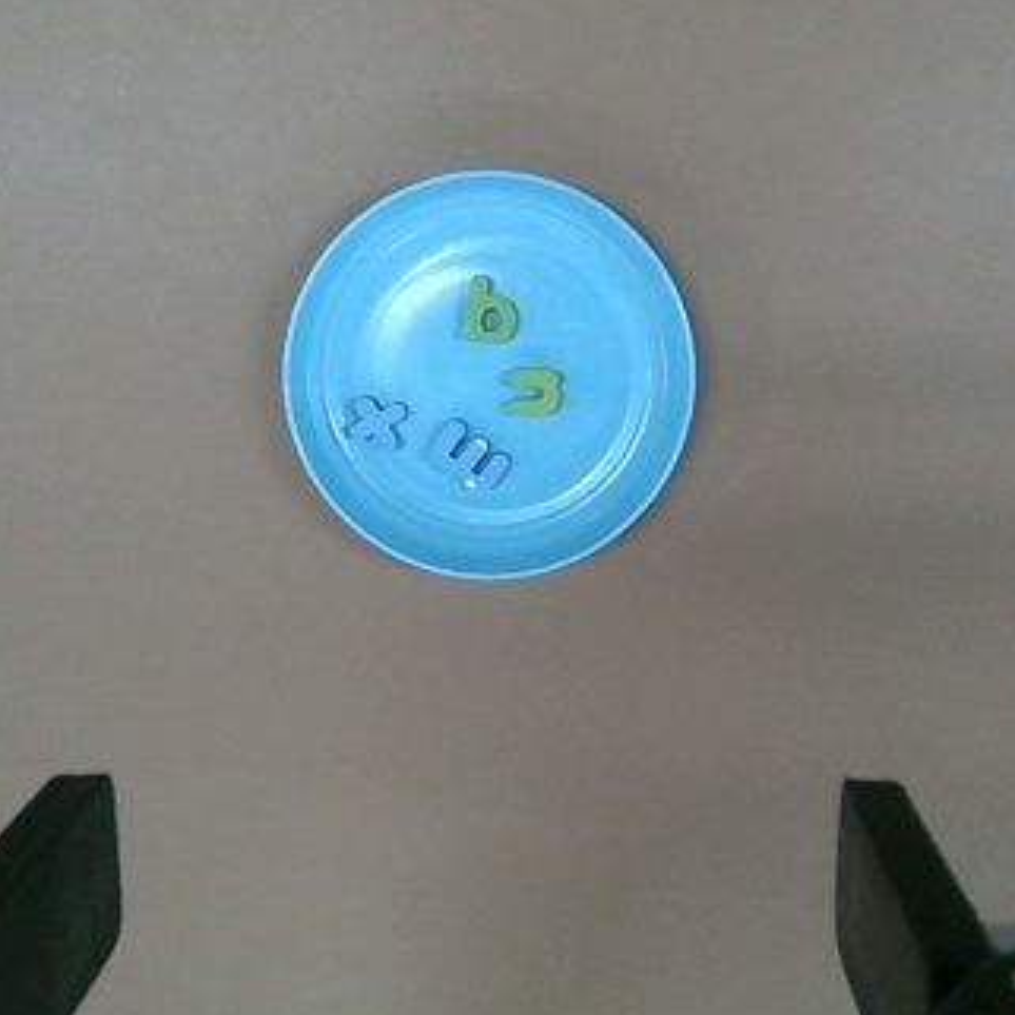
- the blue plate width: 0.198 meters
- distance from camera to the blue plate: 0.614 meters
